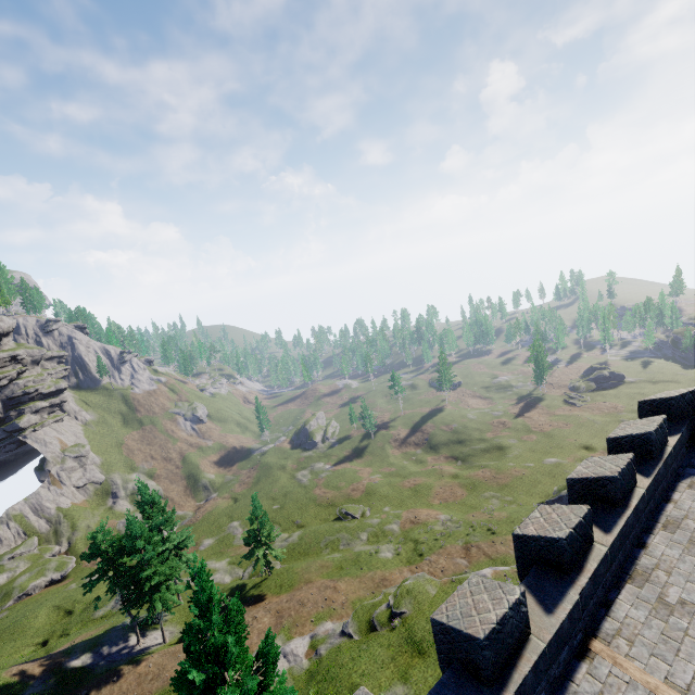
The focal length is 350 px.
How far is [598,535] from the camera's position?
8242mm

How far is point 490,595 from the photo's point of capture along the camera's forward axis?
256 inches

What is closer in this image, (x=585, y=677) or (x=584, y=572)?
(x=585, y=677)

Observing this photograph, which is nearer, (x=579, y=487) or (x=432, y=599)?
(x=579, y=487)

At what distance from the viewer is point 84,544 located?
57781mm

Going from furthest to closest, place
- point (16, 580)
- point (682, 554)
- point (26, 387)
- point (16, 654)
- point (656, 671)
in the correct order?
point (26, 387) → point (16, 580) → point (16, 654) → point (682, 554) → point (656, 671)

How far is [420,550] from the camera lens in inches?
1575

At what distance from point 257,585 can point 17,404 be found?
62.2 meters

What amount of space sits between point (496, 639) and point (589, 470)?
5.89 meters

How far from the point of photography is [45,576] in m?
50.1

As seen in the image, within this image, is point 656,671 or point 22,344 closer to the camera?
point 656,671

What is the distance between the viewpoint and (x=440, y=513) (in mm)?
49000

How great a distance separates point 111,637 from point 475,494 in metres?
47.6

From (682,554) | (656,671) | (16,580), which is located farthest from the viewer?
(16,580)

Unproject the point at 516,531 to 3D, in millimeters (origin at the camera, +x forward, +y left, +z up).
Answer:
(8312, -4039, -4403)

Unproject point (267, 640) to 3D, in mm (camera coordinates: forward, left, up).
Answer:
(12773, 2934, -10758)

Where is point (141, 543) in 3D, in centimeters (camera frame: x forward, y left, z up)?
(3080, 1824, -1737)

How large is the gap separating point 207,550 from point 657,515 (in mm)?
59979

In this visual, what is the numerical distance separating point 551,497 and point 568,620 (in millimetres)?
46438

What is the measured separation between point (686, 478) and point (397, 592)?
2378cm

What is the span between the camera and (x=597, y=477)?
9156 mm

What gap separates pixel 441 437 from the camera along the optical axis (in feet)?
258

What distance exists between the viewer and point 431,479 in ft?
202
